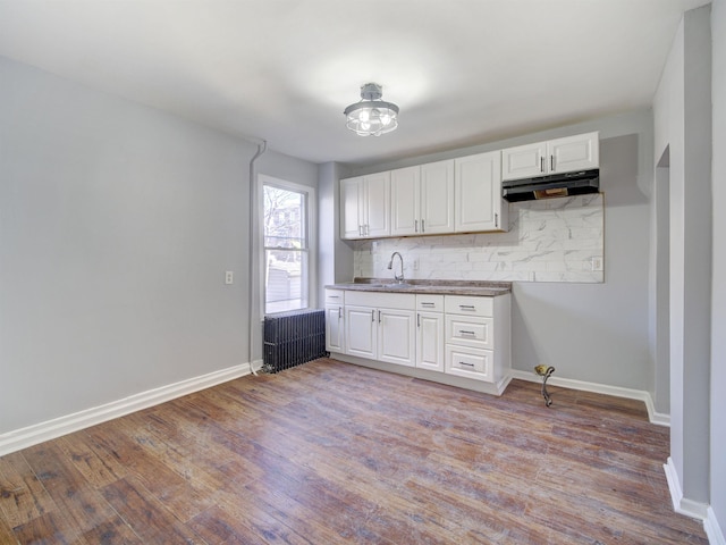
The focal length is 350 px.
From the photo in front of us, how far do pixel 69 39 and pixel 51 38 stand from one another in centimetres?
9

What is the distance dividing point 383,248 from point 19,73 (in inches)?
134

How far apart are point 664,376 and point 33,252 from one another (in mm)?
4387

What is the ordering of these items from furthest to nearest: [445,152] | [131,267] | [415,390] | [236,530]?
1. [445,152]
2. [415,390]
3. [131,267]
4. [236,530]

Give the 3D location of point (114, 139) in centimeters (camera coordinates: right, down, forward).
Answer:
(-187, -100, 263)

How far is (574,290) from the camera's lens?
10.5ft

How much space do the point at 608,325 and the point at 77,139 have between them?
14.4 feet

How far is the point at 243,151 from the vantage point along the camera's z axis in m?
3.55

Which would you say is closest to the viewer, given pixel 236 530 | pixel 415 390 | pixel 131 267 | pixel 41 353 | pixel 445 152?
pixel 236 530

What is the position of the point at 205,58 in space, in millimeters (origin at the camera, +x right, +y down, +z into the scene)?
(-962, -1310, 2154)

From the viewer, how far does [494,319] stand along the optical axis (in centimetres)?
304

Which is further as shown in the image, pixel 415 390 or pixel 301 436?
pixel 415 390

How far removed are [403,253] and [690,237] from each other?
2821 millimetres

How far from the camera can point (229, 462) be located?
6.75ft

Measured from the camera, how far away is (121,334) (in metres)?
2.69

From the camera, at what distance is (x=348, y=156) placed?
4.12 m

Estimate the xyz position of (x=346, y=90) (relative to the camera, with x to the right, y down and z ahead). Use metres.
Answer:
(-0.12, -1.31, 2.53)

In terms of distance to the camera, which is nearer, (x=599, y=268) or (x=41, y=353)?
(x=41, y=353)

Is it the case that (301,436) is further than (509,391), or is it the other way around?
(509,391)

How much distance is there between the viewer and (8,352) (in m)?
2.17

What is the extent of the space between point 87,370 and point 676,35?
4208mm

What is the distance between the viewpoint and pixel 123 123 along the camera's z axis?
268 cm

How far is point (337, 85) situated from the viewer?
2463 millimetres
